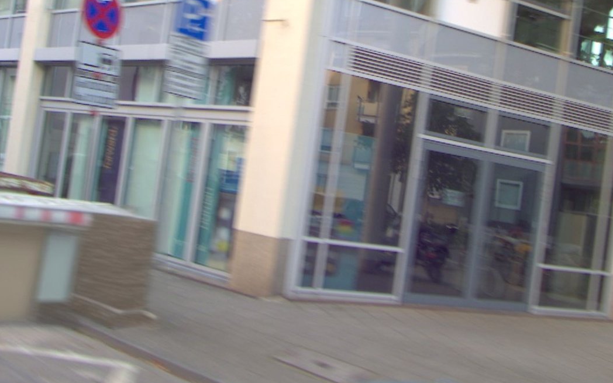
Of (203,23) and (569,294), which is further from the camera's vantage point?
(569,294)

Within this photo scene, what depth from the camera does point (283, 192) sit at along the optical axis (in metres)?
7.44

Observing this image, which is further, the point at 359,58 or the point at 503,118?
the point at 503,118

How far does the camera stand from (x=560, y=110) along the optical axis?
9.18 metres

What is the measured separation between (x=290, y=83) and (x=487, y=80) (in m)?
3.17

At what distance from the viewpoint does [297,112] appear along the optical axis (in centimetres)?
746

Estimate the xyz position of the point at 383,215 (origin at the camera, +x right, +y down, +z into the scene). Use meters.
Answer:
(1.78, 0.53, 13.36)

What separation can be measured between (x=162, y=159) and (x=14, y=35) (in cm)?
538

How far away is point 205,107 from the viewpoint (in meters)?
8.67

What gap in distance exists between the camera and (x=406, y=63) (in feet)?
26.8

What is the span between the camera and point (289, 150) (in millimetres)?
7447

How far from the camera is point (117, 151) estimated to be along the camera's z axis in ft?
33.0

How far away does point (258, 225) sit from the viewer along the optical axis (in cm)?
760

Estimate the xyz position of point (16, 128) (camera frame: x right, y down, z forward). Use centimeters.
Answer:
(-565, -119, 1127)

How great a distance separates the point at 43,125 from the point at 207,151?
457cm

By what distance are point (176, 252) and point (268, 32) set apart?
3515 mm

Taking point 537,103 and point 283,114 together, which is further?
point 537,103

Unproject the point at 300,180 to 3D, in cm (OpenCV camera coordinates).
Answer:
(-9, -14, 766)

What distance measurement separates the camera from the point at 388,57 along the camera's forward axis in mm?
8055

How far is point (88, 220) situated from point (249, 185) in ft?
8.82

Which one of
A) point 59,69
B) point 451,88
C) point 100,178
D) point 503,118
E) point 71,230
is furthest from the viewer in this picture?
point 100,178

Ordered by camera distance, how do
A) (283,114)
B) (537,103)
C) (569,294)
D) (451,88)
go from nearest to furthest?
(283,114) < (451,88) < (537,103) < (569,294)

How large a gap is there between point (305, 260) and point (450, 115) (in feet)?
14.7
